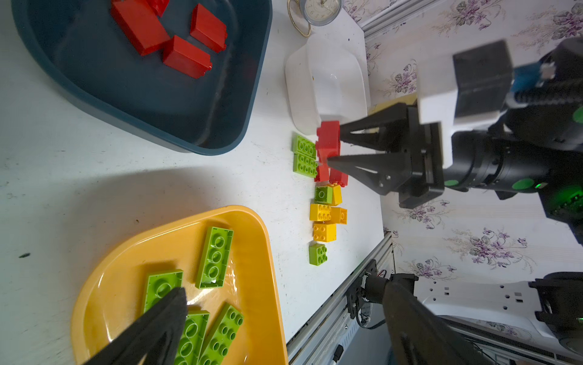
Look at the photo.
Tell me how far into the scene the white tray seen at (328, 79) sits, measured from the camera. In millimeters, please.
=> About 505mm.
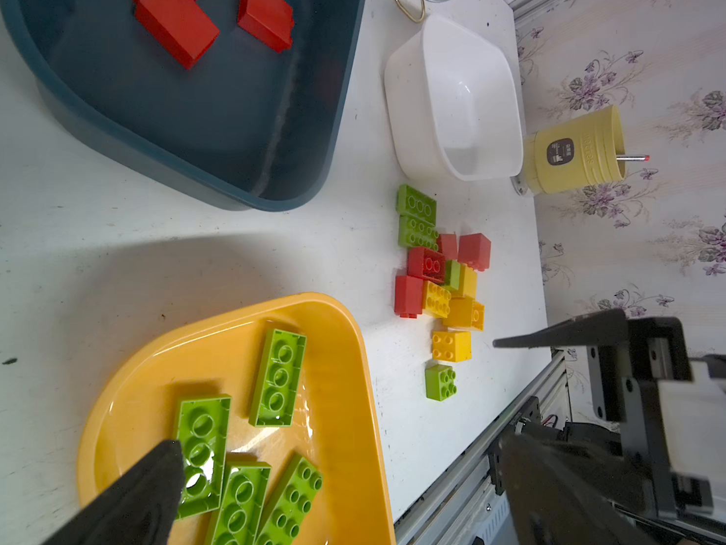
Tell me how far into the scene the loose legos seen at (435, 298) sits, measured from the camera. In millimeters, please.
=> About 396mm.
